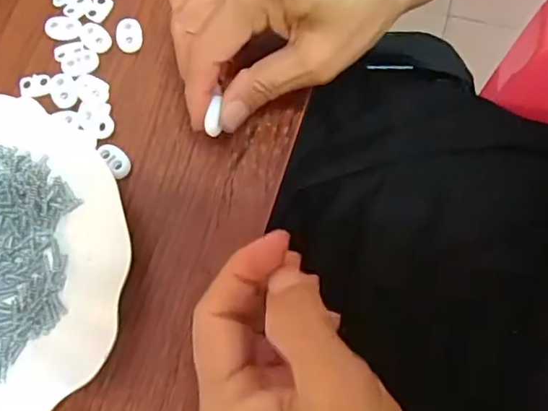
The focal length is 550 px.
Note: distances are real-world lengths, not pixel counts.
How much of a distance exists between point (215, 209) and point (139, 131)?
0.225 ft

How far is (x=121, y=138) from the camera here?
0.322 meters

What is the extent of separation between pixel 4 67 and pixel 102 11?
7.0 cm

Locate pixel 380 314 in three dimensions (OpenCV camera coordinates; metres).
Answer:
(0.081, 0.083, 0.426)

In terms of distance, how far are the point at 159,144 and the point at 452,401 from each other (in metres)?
0.268

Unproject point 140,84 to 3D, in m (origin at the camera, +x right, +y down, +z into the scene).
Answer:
(-0.081, -0.073, 0.334)

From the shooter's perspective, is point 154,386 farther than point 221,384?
Yes

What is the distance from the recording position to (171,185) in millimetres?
312

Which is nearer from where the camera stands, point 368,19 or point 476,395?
point 368,19

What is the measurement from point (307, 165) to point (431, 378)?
0.193m

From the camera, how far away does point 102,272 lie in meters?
0.278

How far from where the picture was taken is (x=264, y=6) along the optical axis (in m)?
0.256

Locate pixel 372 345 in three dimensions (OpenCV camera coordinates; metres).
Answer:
(0.073, 0.104, 0.416)

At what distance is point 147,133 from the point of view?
325mm

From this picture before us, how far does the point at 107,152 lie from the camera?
31.3cm

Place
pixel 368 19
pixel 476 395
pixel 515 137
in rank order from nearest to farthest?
1. pixel 368 19
2. pixel 476 395
3. pixel 515 137

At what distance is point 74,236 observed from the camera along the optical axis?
0.293 m

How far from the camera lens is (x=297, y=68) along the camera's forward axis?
278 millimetres

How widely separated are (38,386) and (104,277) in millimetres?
59

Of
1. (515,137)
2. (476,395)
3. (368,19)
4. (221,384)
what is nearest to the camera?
(221,384)

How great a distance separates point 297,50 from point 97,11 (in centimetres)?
15.0

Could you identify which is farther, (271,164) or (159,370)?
(271,164)

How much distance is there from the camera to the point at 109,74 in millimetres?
336
